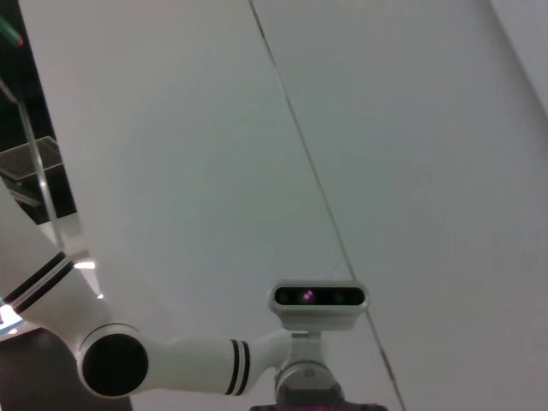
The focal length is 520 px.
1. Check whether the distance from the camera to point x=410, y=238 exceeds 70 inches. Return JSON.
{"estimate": false}
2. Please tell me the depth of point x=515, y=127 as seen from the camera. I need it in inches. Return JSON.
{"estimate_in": 30.9}
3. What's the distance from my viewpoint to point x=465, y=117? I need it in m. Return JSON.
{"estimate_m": 0.793}
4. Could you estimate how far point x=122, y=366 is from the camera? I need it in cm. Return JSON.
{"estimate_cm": 43.2}
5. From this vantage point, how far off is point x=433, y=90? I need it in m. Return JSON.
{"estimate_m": 0.802}
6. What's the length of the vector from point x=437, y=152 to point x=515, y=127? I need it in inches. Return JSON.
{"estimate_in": 4.8}
